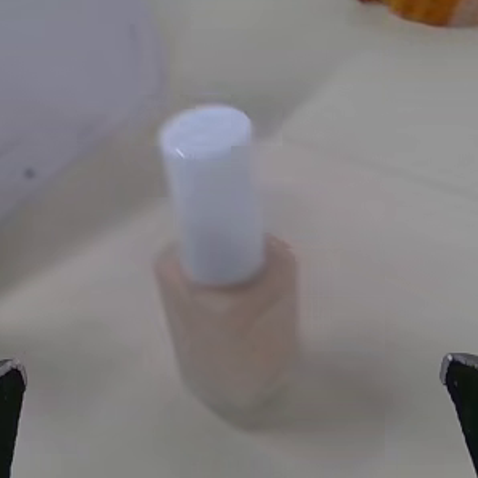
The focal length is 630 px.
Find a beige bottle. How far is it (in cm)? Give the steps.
Location: (228, 278)
Edges: (158, 278), (286, 247)
Apparent size = √((286 - 158)² + (278 - 247)²) = 132 px
Physical size ≈ 3.9 cm
Depth = focal length · physical size / apparent size = 630 · 3.9 / 132 = 18.6 cm
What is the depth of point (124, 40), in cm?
33.2
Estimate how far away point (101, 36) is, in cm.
31.9
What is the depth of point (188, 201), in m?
0.158
